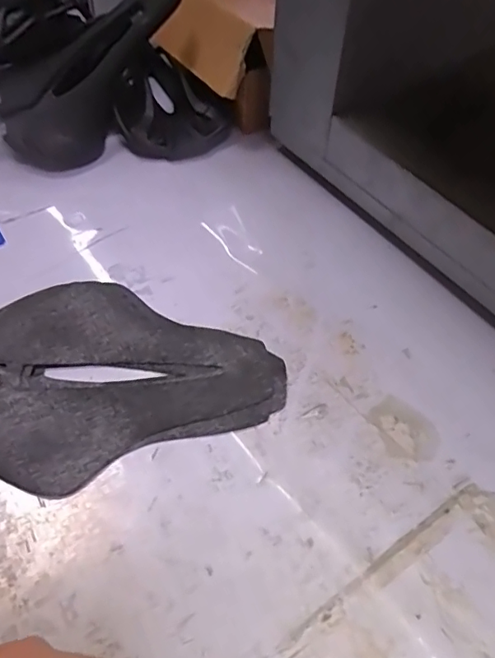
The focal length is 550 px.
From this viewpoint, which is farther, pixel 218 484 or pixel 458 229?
pixel 458 229

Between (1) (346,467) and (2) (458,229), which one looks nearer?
(1) (346,467)

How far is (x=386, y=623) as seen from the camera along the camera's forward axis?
0.355 m

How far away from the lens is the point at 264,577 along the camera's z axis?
0.372m

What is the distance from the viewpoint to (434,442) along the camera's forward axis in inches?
17.15

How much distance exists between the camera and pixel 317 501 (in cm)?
40.5

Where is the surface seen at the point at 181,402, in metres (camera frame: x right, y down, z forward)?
(-0.053, 0.060, 0.443)

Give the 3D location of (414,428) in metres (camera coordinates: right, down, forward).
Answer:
(0.135, 0.081, 0.444)

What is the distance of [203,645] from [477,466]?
242 mm

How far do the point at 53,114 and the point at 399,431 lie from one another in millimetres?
496

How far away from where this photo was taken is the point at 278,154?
65.0 cm

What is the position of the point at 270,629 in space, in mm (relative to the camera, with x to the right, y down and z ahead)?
(15, 196, 351)

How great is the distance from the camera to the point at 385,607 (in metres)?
0.361

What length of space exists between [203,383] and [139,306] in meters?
0.110

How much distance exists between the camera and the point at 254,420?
1.447ft

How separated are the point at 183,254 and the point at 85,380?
0.543 feet

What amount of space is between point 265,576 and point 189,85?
1.738 ft

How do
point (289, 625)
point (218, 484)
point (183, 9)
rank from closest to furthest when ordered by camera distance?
1. point (289, 625)
2. point (218, 484)
3. point (183, 9)

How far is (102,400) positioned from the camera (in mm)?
440

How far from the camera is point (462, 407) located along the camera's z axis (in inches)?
17.91

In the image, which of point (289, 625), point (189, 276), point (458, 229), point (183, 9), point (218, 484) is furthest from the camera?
point (183, 9)

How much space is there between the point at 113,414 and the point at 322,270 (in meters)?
0.246

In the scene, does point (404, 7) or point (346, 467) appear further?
point (404, 7)
